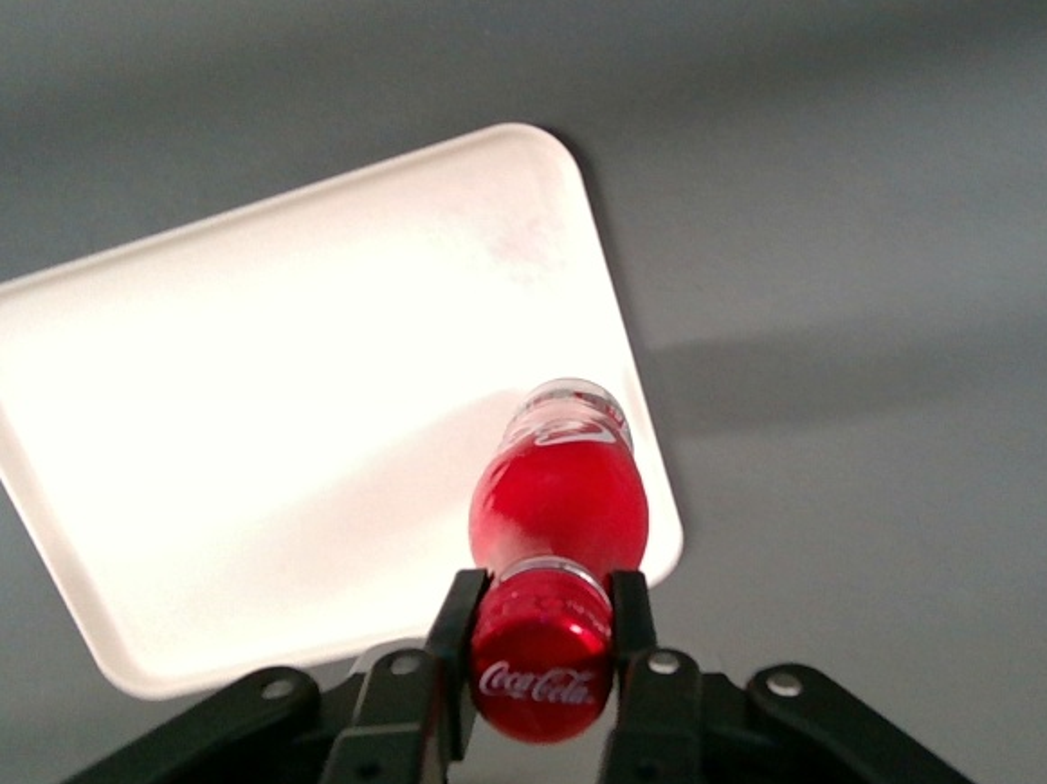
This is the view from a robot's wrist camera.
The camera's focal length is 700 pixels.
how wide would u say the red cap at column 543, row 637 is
about 2.4cm
